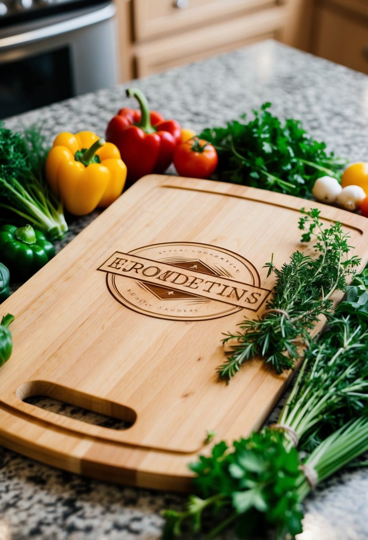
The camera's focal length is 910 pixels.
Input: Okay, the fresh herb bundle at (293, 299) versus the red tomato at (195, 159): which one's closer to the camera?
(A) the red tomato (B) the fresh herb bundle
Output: (B) the fresh herb bundle
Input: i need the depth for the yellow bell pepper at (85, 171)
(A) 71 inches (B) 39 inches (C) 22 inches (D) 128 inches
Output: (B) 39 inches
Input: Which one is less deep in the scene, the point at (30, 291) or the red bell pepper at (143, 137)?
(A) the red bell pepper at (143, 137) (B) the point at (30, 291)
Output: (B) the point at (30, 291)
